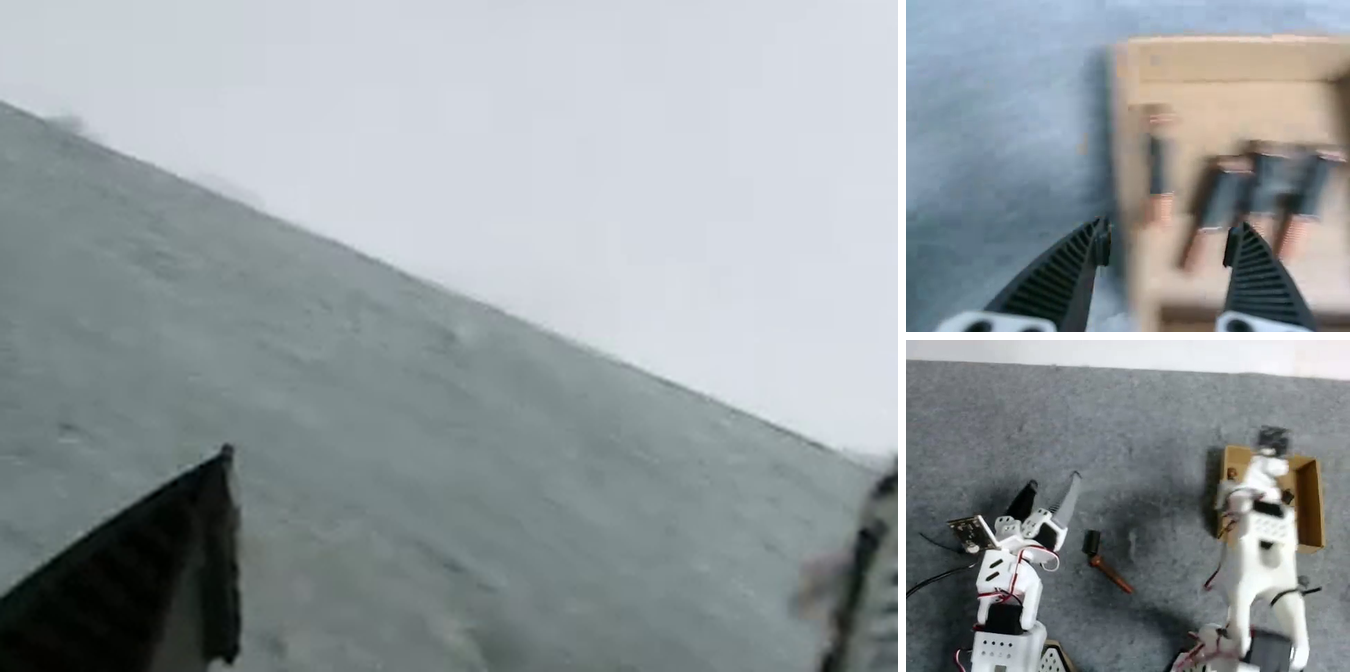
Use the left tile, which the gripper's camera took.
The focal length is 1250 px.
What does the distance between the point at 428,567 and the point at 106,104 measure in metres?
0.207

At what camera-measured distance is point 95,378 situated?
0.335 m

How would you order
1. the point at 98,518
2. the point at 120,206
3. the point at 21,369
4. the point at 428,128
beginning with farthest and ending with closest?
the point at 428,128 → the point at 120,206 → the point at 21,369 → the point at 98,518

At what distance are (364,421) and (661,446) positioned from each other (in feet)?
0.438

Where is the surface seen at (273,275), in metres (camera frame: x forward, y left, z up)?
(0.428, 0.061, 0.021)

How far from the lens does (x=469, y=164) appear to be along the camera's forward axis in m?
0.462

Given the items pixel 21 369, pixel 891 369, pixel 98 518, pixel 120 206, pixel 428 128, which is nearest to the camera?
pixel 98 518

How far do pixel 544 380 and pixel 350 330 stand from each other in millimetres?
81

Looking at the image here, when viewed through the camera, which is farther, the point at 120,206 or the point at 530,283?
the point at 530,283

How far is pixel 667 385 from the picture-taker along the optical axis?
0.514m

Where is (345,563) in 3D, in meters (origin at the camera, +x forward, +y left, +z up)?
(0.327, 0.027, -0.059)

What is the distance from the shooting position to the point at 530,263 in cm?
48.7

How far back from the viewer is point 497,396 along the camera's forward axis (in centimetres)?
43.9

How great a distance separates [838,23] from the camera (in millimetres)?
447

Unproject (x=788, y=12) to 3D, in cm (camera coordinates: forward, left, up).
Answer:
(44.3, -11.5, 11.1)

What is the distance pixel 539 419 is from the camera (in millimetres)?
441

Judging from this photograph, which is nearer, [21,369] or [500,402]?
[21,369]

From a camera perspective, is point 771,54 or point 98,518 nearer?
point 98,518

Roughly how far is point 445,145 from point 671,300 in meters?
0.114

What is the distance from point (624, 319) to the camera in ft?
1.655

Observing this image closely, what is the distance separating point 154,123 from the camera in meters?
0.440

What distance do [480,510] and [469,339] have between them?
9.9 centimetres

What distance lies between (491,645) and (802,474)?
0.725 ft
